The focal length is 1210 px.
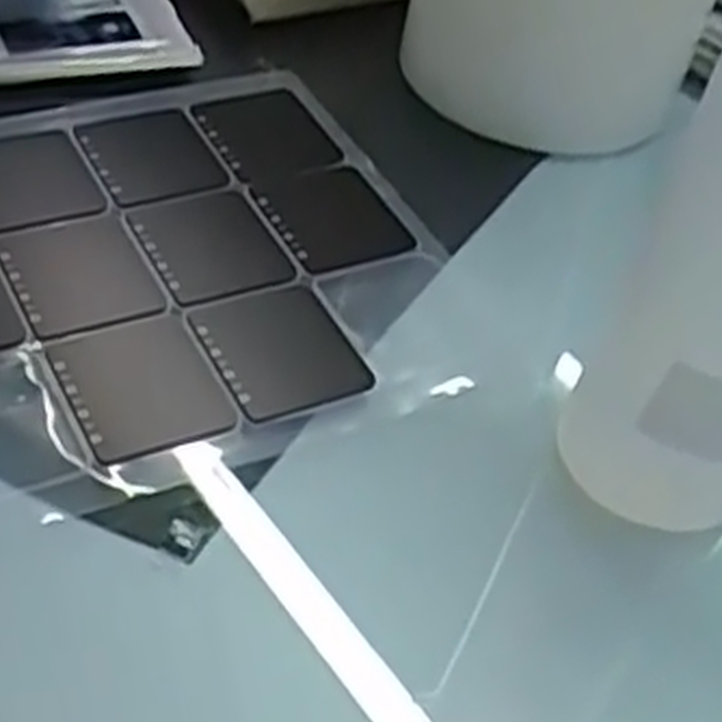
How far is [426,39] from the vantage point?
1.661ft

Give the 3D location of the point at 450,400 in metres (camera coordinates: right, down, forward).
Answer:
(0.029, 0.013, 0.410)

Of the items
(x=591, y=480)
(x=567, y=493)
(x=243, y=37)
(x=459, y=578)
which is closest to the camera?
(x=591, y=480)

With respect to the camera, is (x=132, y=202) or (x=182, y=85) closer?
(x=132, y=202)

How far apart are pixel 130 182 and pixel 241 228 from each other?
4.8 centimetres

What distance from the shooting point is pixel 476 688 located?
0.519 m

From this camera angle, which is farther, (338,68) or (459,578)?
(338,68)

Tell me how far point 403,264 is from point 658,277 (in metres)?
0.132

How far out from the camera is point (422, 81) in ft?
1.710

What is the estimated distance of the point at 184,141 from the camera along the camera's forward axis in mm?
494

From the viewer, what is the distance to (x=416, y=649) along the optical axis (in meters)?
0.512

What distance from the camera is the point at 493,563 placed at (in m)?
0.469

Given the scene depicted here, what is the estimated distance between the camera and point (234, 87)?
0.524m

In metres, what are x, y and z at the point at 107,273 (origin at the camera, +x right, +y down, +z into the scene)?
(-0.096, -0.033, 0.449)

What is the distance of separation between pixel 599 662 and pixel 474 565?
0.232 ft

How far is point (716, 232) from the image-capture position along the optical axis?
340 mm

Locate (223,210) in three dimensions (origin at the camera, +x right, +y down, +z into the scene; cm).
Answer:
(-5.4, -5.9, 47.2)

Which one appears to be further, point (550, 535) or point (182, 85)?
point (182, 85)

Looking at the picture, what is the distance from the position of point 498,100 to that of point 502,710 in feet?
0.848

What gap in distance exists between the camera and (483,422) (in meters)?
0.413

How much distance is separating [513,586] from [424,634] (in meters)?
0.050

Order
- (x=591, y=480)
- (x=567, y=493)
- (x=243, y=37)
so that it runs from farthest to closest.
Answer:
(x=243, y=37) > (x=567, y=493) > (x=591, y=480)

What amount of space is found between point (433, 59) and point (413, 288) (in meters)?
0.109
